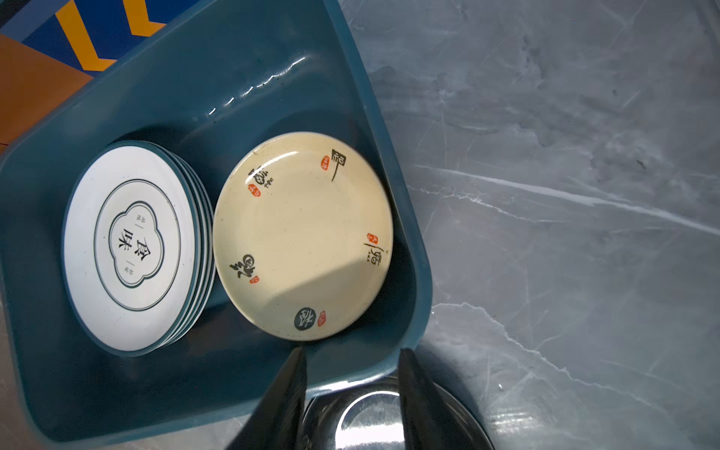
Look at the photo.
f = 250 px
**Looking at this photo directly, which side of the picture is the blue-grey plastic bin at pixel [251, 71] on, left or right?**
left

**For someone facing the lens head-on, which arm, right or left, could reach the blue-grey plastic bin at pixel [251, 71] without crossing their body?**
right

